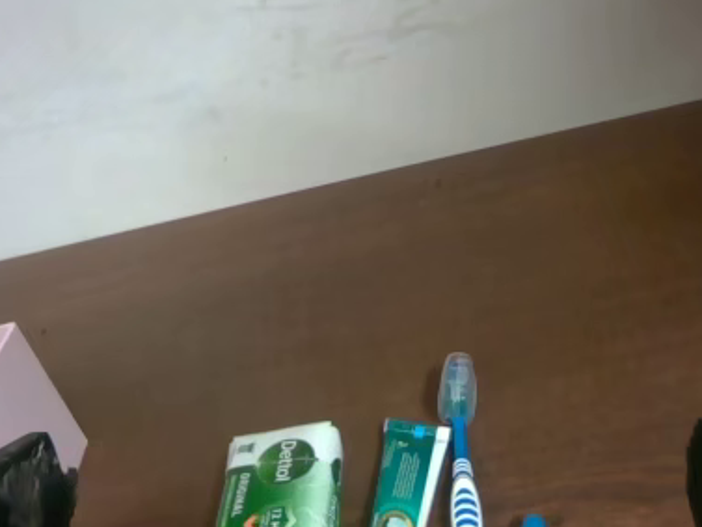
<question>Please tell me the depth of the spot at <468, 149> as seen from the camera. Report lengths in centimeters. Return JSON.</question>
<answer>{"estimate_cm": 62.4}</answer>
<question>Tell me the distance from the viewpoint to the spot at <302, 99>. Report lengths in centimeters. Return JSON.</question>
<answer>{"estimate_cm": 58.3}</answer>
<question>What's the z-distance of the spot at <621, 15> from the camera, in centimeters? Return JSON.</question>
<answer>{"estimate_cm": 57.1}</answer>
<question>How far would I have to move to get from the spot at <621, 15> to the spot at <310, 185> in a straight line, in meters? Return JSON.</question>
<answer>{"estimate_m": 0.346}</answer>
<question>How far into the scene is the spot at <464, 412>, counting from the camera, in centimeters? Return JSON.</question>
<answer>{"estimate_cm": 31.1}</answer>
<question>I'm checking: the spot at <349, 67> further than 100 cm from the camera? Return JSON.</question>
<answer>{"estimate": false}</answer>
